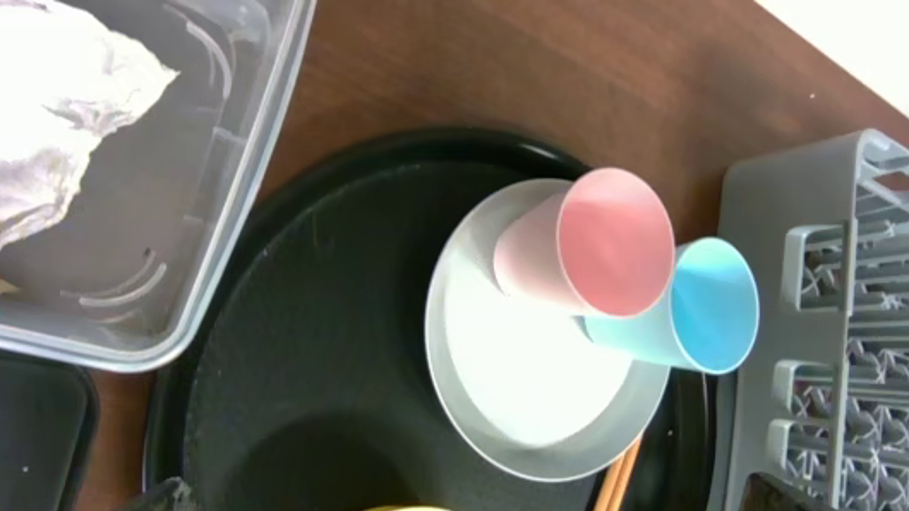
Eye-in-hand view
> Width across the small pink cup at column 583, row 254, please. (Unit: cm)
6.9 centimeters
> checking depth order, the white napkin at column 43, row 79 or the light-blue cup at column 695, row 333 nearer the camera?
the white napkin
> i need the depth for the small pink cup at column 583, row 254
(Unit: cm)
28.3 centimeters
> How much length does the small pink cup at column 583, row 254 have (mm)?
98 millimeters
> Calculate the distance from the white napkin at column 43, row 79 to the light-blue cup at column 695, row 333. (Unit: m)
0.344 meters
